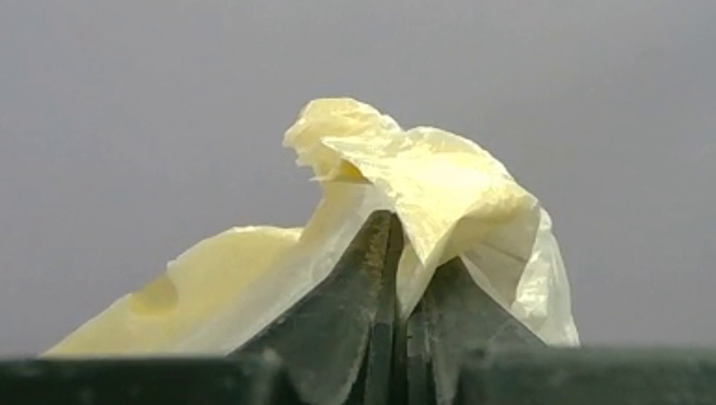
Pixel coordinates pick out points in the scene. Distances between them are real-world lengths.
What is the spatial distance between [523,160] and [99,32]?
15.92 inches

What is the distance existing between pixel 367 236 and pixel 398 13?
604 millimetres

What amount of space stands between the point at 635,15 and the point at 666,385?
705 millimetres

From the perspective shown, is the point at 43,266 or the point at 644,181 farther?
the point at 43,266

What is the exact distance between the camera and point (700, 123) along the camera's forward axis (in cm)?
68.6

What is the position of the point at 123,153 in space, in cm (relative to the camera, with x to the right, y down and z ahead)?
(-21.6, -4.7, 76.1)

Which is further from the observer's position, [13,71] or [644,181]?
[13,71]

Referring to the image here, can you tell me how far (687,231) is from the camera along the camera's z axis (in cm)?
70.3

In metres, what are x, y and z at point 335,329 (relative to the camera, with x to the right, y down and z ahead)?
(-0.002, 0.014, 0.091)

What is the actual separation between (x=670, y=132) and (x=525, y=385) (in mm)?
714

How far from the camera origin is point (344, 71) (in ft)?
2.366

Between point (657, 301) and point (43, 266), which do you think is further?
point (43, 266)

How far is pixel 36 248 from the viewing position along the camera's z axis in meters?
0.790

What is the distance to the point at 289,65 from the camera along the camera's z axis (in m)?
0.727

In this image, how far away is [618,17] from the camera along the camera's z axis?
0.681 m

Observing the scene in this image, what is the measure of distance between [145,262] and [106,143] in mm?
117

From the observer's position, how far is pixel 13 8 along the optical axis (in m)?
0.751

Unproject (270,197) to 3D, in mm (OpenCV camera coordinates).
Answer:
(-79, -6, 750)

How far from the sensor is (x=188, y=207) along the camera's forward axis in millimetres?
762

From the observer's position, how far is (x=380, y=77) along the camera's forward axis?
718 mm

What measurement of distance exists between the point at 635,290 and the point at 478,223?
629mm
